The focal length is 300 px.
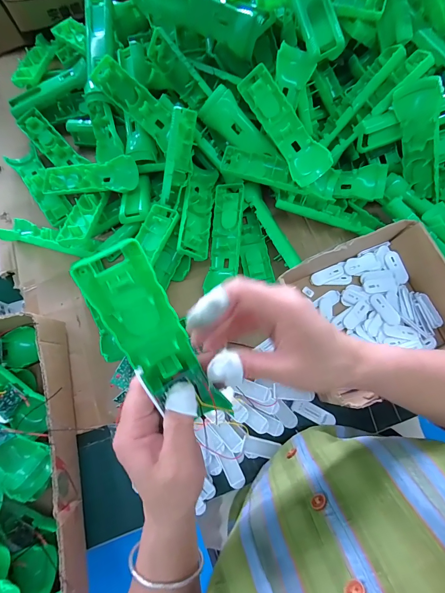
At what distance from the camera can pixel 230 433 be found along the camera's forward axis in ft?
1.231

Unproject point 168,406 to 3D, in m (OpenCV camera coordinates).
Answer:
(-0.037, 0.075, 0.204)

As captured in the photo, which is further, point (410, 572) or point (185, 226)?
point (185, 226)

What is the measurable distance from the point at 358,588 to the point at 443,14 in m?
0.593

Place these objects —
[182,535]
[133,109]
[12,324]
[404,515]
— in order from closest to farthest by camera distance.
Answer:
1. [404,515]
2. [182,535]
3. [12,324]
4. [133,109]

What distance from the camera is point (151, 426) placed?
21.0 cm

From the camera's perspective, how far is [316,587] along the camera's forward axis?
0.189m

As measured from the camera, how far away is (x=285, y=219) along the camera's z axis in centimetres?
46.4

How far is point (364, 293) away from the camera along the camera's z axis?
423mm

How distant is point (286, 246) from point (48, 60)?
54.9 centimetres

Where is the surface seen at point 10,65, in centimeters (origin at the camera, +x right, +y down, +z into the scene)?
(-42.0, -45.7, 59.1)

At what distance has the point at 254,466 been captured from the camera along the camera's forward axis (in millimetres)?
384

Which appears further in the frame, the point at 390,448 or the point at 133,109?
the point at 133,109

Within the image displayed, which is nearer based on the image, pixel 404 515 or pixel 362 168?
pixel 404 515

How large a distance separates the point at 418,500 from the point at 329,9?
50.7cm

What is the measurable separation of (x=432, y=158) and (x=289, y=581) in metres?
0.468

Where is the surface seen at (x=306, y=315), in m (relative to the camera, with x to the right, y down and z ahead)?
(0.056, 0.013, 0.199)

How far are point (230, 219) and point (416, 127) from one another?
0.259 meters

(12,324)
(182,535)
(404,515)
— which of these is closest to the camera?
(404,515)

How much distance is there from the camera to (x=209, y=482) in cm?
37.2

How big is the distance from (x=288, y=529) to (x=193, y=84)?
514mm

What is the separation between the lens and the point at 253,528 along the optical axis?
9.65 inches

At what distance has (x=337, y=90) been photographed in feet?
1.460
